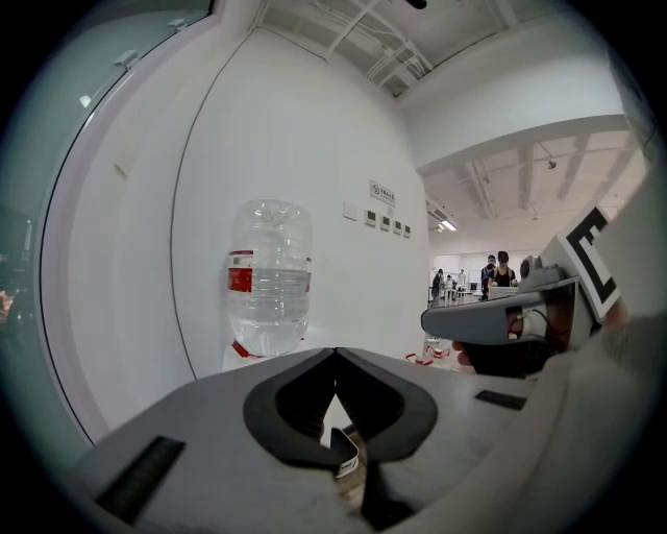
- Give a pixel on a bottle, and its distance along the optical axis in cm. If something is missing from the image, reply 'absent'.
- (270, 276), 37.2 cm
